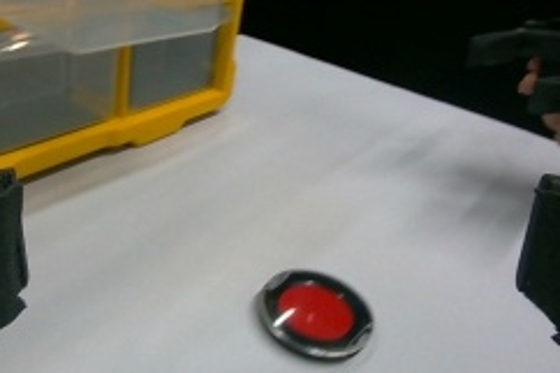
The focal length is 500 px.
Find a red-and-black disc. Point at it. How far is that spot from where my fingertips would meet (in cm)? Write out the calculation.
Where the fingertips would meet: at (267, 205), depth ≈ 11.4 cm
Red-and-black disc: at (315, 316), depth ≈ 26.8 cm
Forward = object depth - fingertip depth = 26.8 - 11.4 = 15.4 cm
Right of the fingertips ≈ 3.9 cm
Down from the fingertips ≈ 6.9 cm
Straight-line distance = √(forward² + right² + down²) = √(15.4² + 3.9² + 6.9²) = 17.3 cm
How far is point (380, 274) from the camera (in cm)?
31.9
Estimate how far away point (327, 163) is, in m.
0.442
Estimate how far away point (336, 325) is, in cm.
26.4
